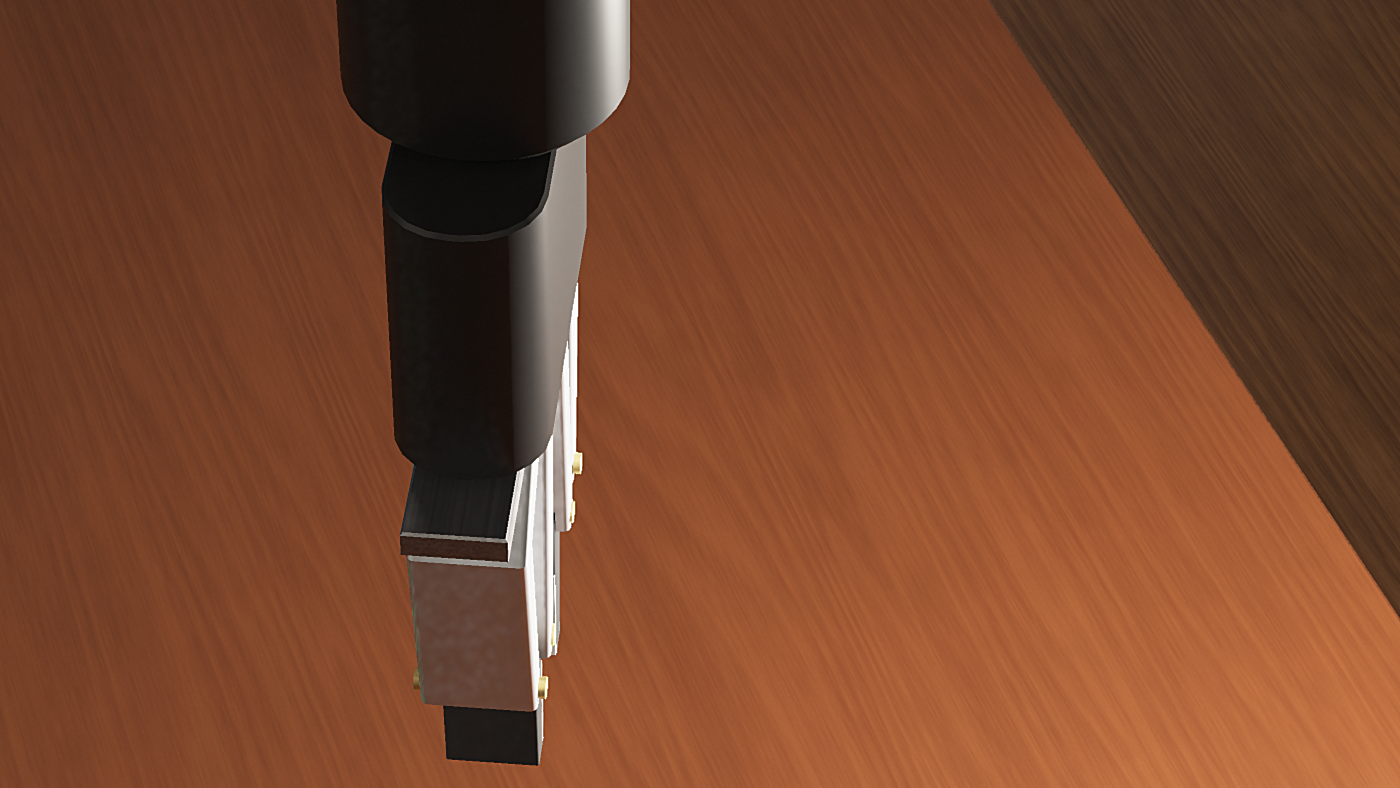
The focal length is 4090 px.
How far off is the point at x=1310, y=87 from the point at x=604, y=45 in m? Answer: About 2.15 m.
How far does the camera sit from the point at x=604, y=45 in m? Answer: I'd say 0.74 m.
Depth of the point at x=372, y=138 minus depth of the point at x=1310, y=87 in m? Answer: -1.24 m, approximately.
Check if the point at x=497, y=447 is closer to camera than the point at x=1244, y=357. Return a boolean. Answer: true
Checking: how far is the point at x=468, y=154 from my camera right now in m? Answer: Roughly 0.74 m from the viewpoint.
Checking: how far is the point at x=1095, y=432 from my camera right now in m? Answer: Around 1.48 m.
